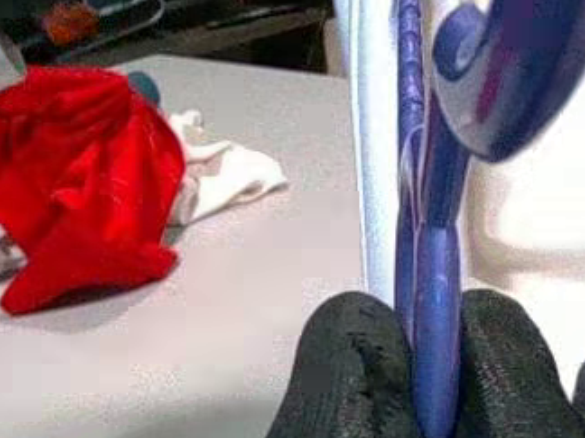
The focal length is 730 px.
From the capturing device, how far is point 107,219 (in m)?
0.514

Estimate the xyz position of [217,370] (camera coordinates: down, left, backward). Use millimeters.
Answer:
(84, 42, -403)

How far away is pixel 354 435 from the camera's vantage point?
0.204 ft

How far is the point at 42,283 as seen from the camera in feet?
1.626

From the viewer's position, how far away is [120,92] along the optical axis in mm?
587

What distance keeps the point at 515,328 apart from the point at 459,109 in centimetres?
2.7

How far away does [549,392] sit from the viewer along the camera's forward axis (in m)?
0.067

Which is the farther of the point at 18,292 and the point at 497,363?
the point at 18,292

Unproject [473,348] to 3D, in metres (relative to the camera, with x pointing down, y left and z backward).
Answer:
(0.013, -0.019, -0.074)

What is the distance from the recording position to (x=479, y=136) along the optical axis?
0.201ft

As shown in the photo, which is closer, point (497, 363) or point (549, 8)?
point (549, 8)

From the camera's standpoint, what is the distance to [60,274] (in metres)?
0.493

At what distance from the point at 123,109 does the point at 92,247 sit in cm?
14.4

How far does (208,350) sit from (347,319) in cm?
35.6

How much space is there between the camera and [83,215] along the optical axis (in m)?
0.501

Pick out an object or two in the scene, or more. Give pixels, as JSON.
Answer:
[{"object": "purple hanger", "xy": [417, 231]}]

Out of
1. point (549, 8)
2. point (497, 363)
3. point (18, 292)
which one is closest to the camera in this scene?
point (549, 8)
